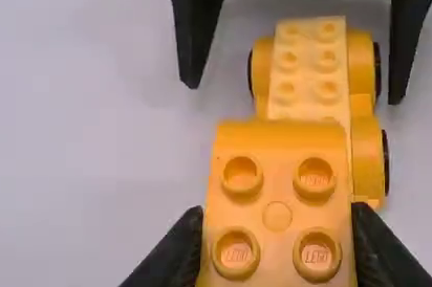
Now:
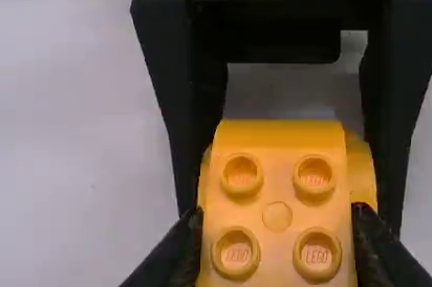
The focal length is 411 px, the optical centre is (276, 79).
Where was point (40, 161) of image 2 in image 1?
[133, 64]
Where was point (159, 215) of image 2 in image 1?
[222, 96]
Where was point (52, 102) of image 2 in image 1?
[138, 24]
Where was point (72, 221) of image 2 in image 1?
[160, 100]
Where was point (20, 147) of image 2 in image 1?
[117, 54]
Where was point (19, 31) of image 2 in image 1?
out of view
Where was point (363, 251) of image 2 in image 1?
on the gripper
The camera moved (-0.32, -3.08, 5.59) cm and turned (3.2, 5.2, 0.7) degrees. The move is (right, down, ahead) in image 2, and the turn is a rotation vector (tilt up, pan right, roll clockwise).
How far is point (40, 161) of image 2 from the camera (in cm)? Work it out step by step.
In image 1: (133, 64)
Lens distortion: small
With the camera's turn undone = (133, 64) rotated by (-3.2, -5.2, -0.7) degrees = (90, 89)
Disparity in y = 89 - 161 = -72 px
Pixels from centre = 89 - 79 = 10 px
Depth = (focal length · move down - pixels from centre · move ahead) / disparity = (411 · (-3.08) - 10 · 5.59) / (-72) = (-1265.88 - 55.9) / (-72) = -1321.78 / (-72) = 18.4 cm
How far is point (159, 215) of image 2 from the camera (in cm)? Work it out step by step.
In image 1: (222, 96)
Lens distortion: small
With the camera's turn undone = (222, 96) rotated by (-3.2, -5.2, -0.7) degrees = (184, 120)
Disparity in y = 120 - 215 = -95 px
Pixels from centre = 120 - 79 = 41 px
Depth = (focal length · move down - pixels from centre · move ahead) / disparity = (411 · (-3.08) - 41 · 5.59) / (-95) = (-1265.88 - 229.19) / (-95) = -1495.07 / (-95) = 15.7 cm
